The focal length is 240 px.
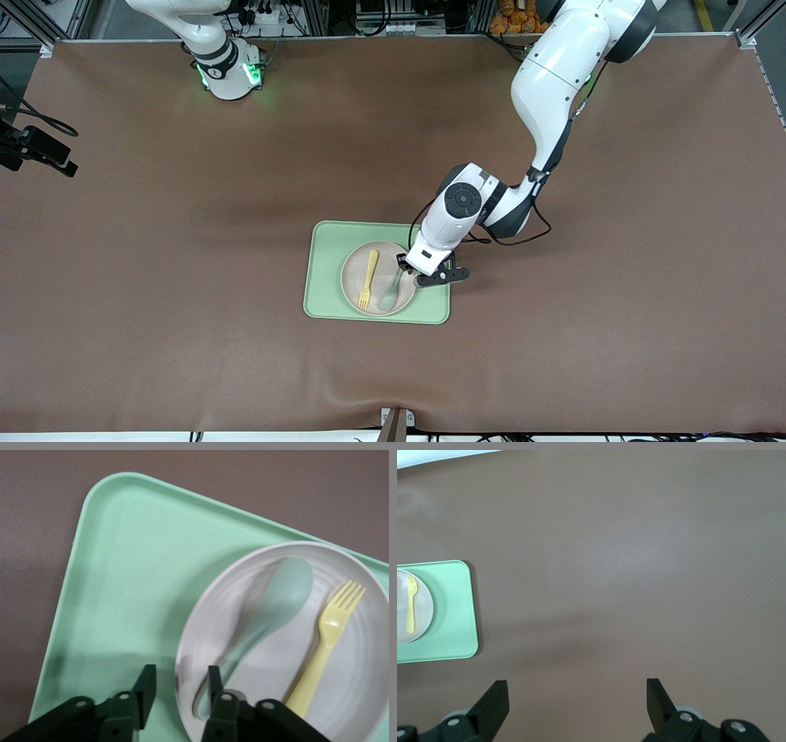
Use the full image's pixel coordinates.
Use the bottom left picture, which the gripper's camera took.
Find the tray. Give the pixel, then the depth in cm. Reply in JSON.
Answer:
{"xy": [133, 583], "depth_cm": 17.7}

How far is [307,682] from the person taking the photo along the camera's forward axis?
0.663ft

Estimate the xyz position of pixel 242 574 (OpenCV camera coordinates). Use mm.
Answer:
(35, -18, 179)

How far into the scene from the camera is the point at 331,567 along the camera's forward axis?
194mm

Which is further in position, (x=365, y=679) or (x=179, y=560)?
(x=365, y=679)

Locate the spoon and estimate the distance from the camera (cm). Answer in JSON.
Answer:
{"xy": [286, 593], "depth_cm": 18.0}

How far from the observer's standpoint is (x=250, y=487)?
7.70 inches

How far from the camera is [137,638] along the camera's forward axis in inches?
7.06

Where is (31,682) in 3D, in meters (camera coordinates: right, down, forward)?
(-0.118, 0.060, 0.166)

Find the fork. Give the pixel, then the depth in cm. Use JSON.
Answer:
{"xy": [324, 644], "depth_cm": 20.2}

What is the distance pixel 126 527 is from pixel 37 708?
139 millimetres

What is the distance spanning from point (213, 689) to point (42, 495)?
171mm

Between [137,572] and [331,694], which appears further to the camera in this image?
[331,694]

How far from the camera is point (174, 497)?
0.179 meters

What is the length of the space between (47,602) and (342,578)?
234 millimetres

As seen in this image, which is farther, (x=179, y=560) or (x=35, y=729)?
(x=179, y=560)

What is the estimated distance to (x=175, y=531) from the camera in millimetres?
181

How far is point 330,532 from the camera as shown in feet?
0.705

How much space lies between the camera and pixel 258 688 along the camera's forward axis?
0.195 m

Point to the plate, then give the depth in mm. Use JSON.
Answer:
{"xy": [364, 650], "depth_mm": 213}

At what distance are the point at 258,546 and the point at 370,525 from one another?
0.122 m
